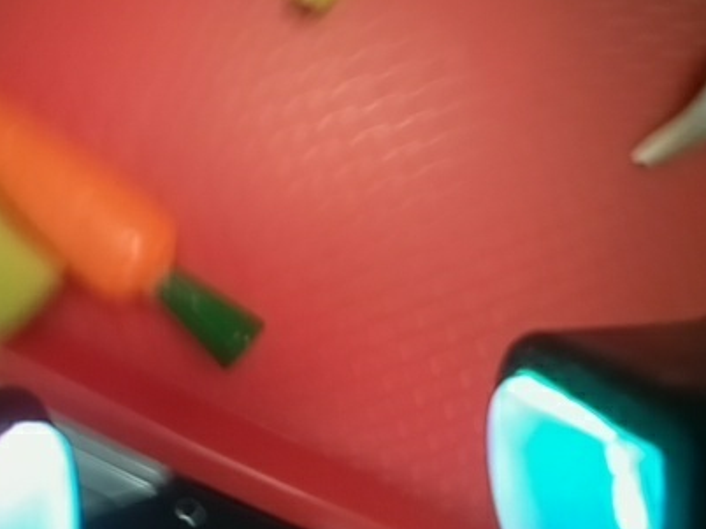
Depth comparison of the point at 497,11 and the point at 55,122: the farther is the point at 497,11.
The 3D distance between the point at 380,183 and the point at 271,245 comes to 3.9 cm.
The point at 380,183 sits 18.3 cm from the camera.
